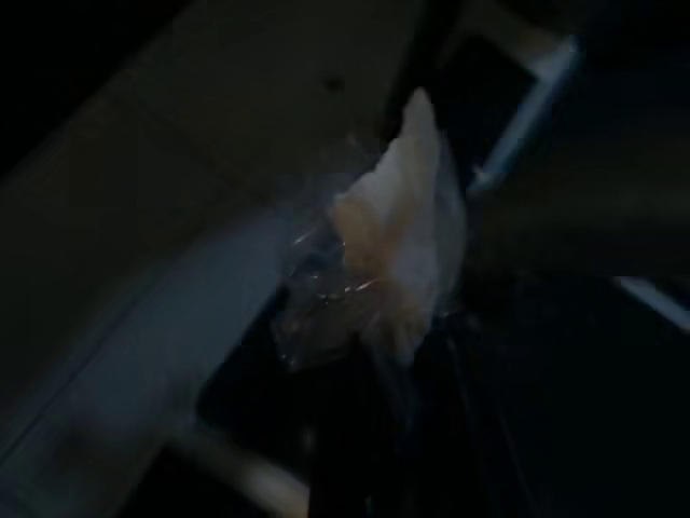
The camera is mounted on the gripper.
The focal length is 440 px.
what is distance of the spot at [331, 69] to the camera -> 85.1 cm
